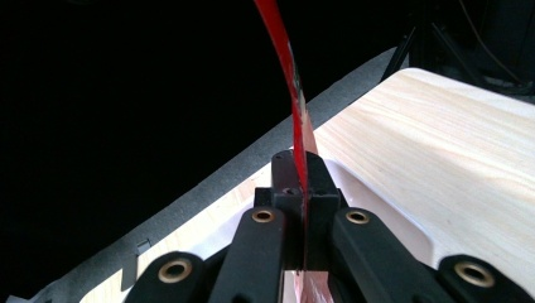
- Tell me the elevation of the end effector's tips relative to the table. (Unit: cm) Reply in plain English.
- The tips are 19.9 cm up.
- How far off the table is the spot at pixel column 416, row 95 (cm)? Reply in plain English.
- It's 0.0 cm up.
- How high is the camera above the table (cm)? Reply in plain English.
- It's 28.3 cm up.
